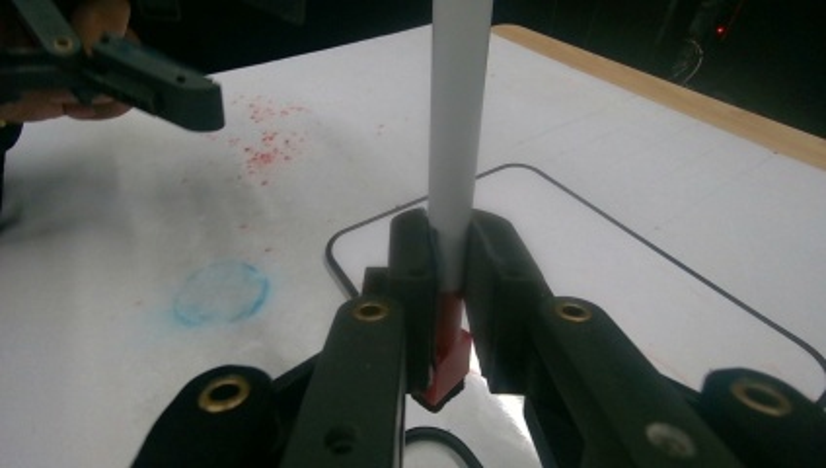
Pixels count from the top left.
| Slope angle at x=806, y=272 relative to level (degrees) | 0 |
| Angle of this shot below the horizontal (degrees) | 43 |
